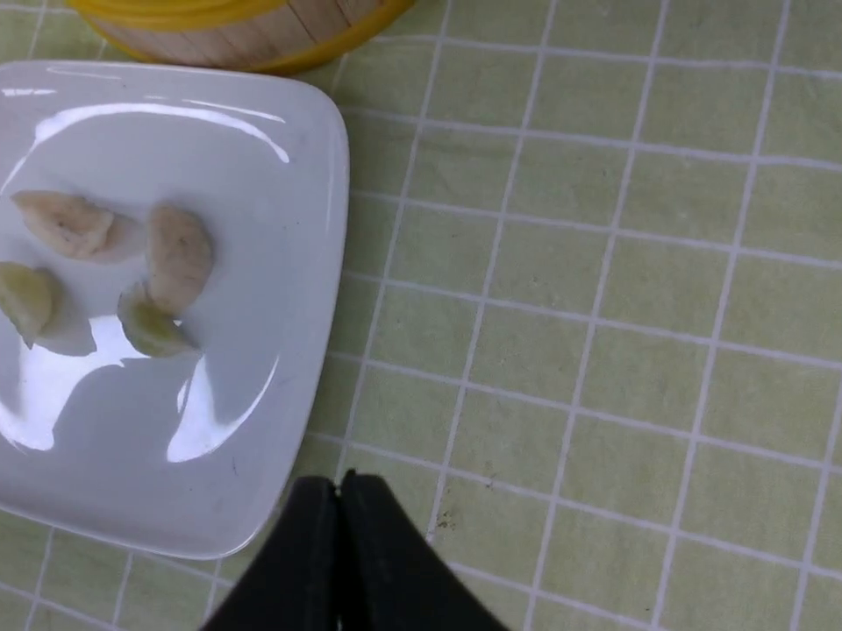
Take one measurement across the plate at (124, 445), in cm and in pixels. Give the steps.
Actual span ≈ 23.8 cm
Edge pixels: (72, 530), (182, 68)
Span in the image = sqrt((182 - 72)^2 + (530 - 68)^2) = 475 px
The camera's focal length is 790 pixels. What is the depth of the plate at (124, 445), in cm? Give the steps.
Depth = focal length * actual span / span in the image = 790 * 23.8 / 475 = 39.6 cm
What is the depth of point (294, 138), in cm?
38.8
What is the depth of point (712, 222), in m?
0.34
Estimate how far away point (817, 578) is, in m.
0.31
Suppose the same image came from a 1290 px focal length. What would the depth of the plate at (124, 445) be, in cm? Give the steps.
Depth = focal length * actual span / span in the image = 1290 * 23.8 / 475 = 64.6 cm
